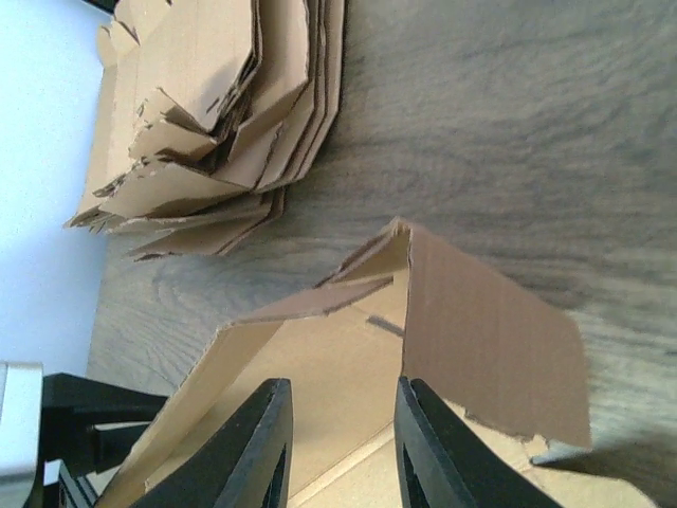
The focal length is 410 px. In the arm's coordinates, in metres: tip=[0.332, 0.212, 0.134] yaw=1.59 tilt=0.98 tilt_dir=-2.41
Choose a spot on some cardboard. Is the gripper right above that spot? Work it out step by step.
Cardboard: at (413, 307)
Spot straight below the gripper: (538, 381)
Offset right in the image ≈ 0.005 m (as if seen from straight overhead; perspective puts the point's pixel left of the landing spot)
Offset up in the image ≈ 0.024 m
Image right, in the arm's axes = (cos(yaw), sin(yaw)) = (cos(1.59), sin(1.59)) = (-0.019, 1.000)
Image up, in the arm's axes = (-sin(yaw), cos(yaw)) = (-1.000, -0.019)
Move = offset right * image right + offset up * image up = 0.005 * (-0.019, 1.000) + 0.024 * (-1.000, -0.019) = (-0.024, 0.005) m
New position = tip + move = (0.332, 0.212) + (-0.024, 0.005) = (0.308, 0.217) m
Length of the move = sqrt((-0.024)^2 + 0.005^2) = 0.025 m
Lined up (within 0.02 m)? 0.025 >= 0.02, so no
